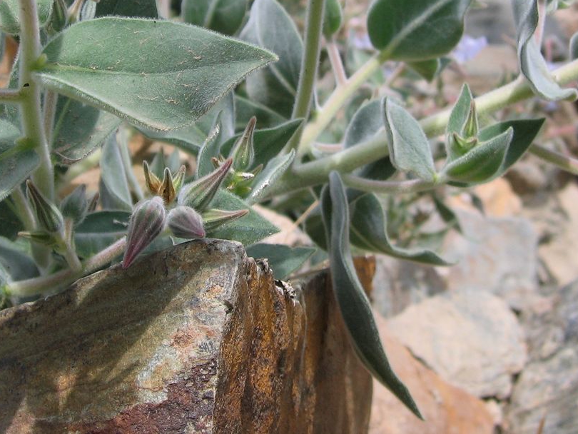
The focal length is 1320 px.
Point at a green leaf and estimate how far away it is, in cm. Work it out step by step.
Pixel: (356, 293)
Edges: (330, 175), (417, 417)
Apparent size = √((417 - 330)² + (417 - 175)²) = 257 px
Real size ≈ 6.8 cm
Distance from the camera = focal length · real size / apparent size = 1320 · 6.8 / 257 = 34.9 cm
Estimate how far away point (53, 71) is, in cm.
29.2
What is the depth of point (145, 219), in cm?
30.1
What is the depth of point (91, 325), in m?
0.323
